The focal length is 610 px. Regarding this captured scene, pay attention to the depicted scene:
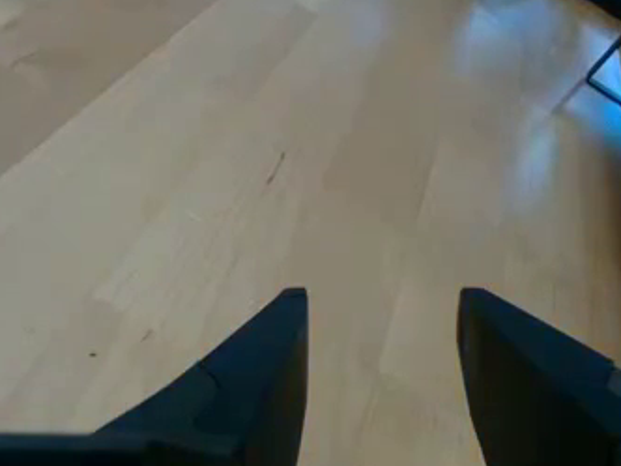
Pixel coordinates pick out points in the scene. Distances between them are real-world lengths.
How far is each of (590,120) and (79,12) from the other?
1.145 feet

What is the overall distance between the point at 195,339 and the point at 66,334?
3.8 cm

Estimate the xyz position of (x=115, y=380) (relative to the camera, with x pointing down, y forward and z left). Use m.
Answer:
(0.042, 0.175, 0.056)

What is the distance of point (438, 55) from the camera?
39.2cm

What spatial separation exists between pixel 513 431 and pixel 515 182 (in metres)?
0.274

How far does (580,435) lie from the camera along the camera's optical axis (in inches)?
2.54

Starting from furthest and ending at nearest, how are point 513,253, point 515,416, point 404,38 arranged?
point 404,38
point 513,253
point 515,416

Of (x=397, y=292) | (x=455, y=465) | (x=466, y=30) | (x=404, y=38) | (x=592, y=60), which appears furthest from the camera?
(x=592, y=60)

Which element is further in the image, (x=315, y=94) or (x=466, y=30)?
(x=466, y=30)

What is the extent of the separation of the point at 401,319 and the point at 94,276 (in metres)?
0.114

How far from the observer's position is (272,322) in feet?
0.294

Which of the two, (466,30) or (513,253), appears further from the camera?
(466,30)

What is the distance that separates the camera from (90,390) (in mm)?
171

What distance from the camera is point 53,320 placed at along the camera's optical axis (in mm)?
178

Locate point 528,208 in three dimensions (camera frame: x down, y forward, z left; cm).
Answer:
(-1.3, 32.5, -11.8)

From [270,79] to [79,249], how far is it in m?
0.140

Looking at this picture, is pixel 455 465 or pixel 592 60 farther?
pixel 592 60

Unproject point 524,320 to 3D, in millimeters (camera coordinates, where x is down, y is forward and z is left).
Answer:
(13, 91, -32)

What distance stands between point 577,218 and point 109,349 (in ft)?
0.879

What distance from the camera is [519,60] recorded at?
0.445 m

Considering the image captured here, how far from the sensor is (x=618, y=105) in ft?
1.548

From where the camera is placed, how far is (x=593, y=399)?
0.066 metres

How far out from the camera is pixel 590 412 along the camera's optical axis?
0.063 meters
